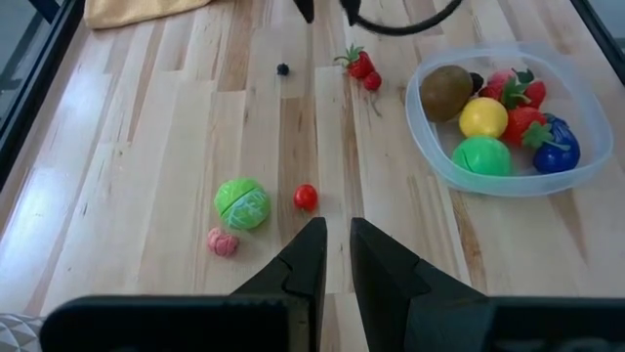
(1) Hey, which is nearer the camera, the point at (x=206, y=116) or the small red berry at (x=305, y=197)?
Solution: The small red berry at (x=305, y=197) sits closer.
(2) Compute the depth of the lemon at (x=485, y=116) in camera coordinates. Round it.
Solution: It's roughly 31 centimeters from the lens.
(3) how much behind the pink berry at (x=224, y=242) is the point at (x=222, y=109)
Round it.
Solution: Looks like 9 centimeters.
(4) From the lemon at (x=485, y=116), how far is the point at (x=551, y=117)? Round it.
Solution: Estimated: 6 centimeters.
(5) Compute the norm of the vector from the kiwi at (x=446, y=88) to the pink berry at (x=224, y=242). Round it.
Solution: roughly 26 centimeters
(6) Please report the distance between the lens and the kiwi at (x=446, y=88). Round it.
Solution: It's 32 centimeters away.
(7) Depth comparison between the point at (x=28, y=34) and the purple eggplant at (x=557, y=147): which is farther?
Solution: The point at (x=28, y=34) is deeper.
